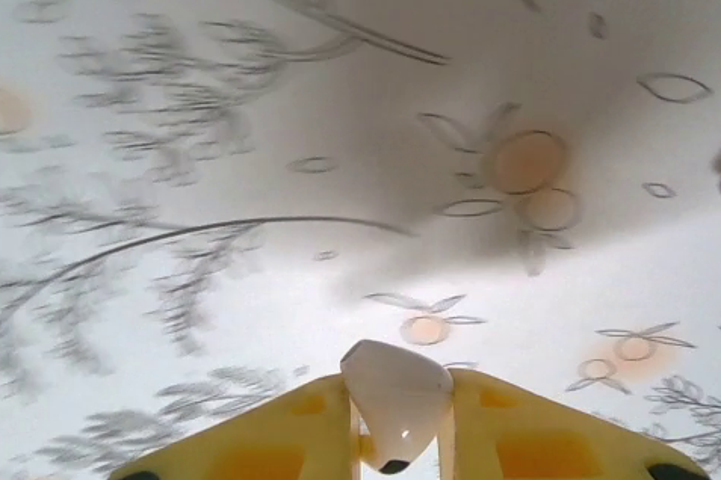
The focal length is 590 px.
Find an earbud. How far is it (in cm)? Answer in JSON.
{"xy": [392, 412], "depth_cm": 7.8}
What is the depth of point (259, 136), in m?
0.100
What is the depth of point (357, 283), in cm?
11.4
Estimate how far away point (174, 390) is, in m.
0.140
